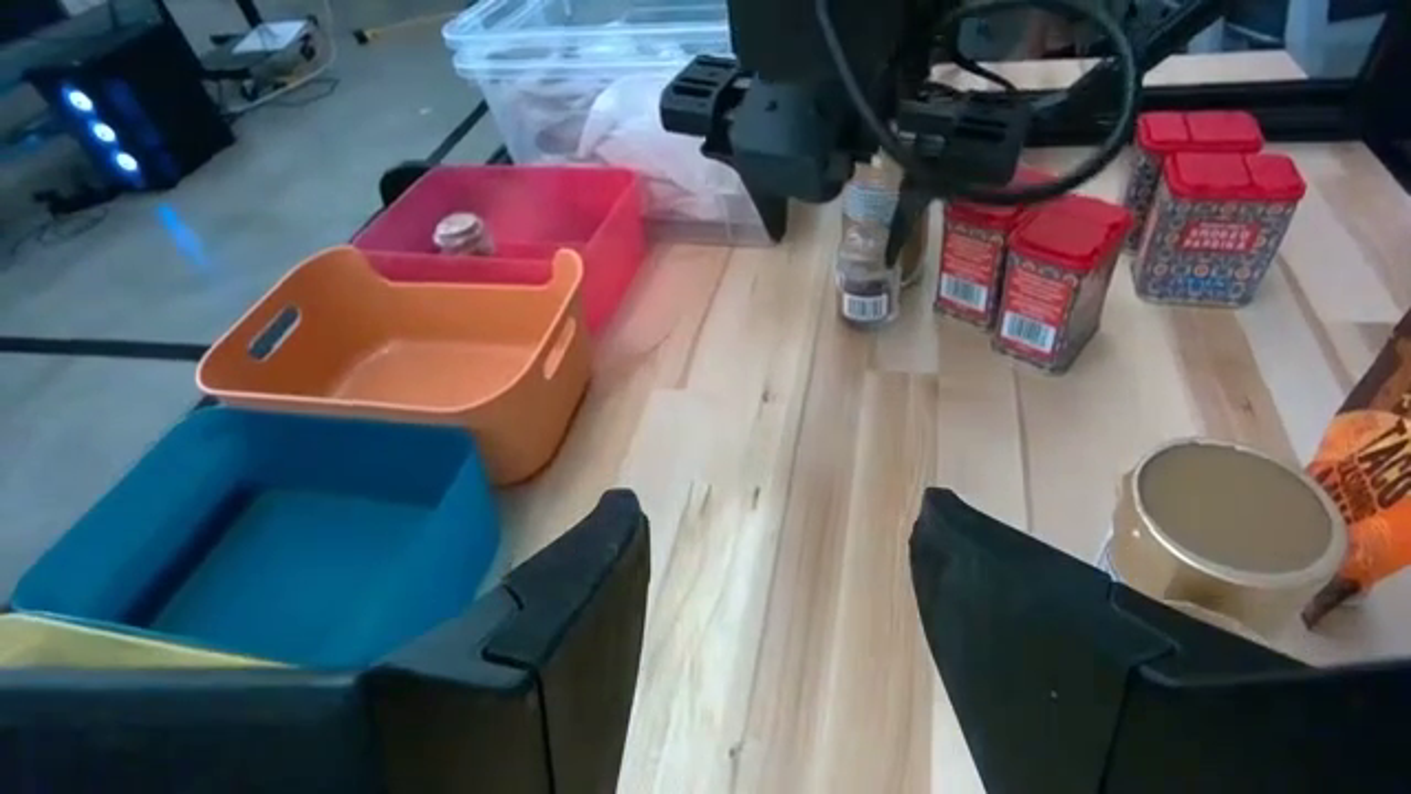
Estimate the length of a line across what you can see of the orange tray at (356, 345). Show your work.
Physical span ≈ 21.6 cm
Opposite edges: (273, 289), (585, 383)
Span in pixels = √((585 - 273)² + (383 - 289)²) = 326 px
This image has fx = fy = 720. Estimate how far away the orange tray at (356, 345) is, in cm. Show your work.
Depth = focal length × physical span / span in pixels = 720 × 21.6 / 326 = 47.7 cm
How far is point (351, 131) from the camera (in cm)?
327.8
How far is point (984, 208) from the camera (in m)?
0.420
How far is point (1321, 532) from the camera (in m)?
0.213
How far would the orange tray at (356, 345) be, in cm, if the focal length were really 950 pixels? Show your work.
Depth = focal length × physical span / span in pixels = 950 × 21.6 / 326 = 62.9 cm
